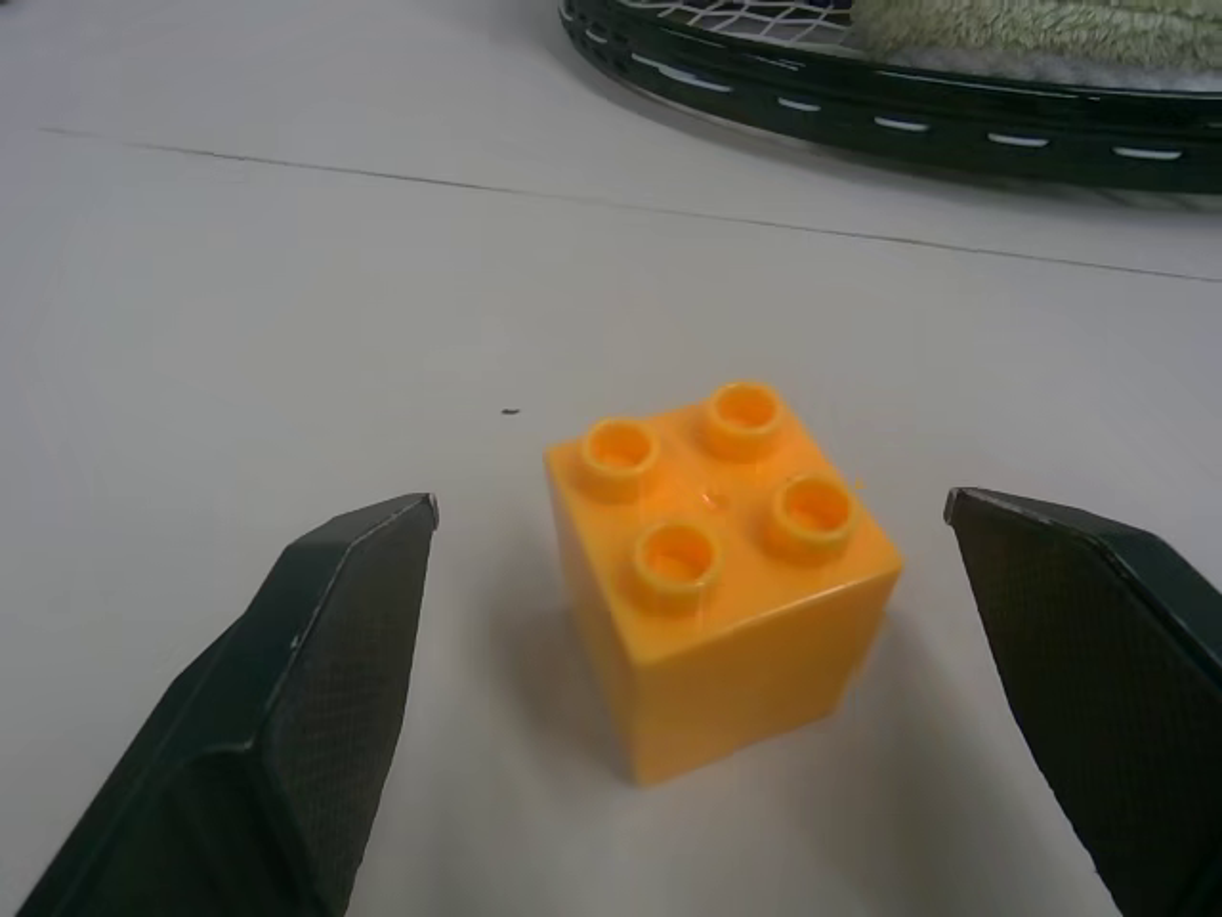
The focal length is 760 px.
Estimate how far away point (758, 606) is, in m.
0.085
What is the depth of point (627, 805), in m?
0.104
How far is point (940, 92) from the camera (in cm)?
21.2
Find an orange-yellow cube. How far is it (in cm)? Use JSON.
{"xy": [732, 574], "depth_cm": 8.9}
